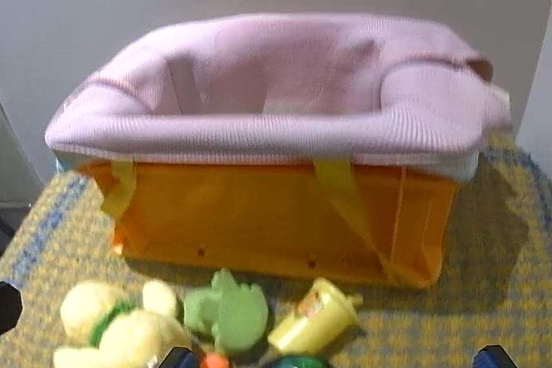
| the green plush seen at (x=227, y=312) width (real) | 5.6 cm |
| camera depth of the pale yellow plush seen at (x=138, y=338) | 20.9 cm |
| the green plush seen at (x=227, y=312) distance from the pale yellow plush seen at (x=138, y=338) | 6.8 cm |
